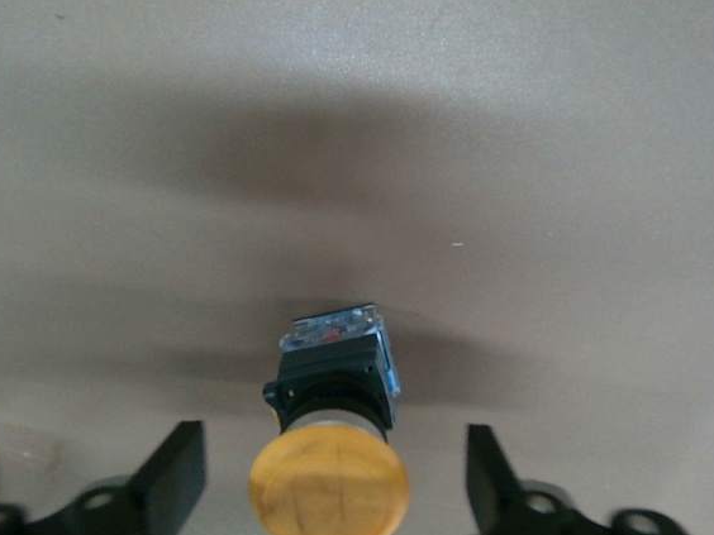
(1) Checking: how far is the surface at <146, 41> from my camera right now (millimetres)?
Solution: ~154 millimetres
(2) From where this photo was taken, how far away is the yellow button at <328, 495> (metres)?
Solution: ~0.11 metres
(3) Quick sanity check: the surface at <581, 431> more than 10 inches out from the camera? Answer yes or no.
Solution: no
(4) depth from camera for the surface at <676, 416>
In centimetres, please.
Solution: ~20 centimetres
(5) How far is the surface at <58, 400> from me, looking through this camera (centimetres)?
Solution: ~20 centimetres
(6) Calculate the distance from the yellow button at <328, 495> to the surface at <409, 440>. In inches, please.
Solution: ~4 inches
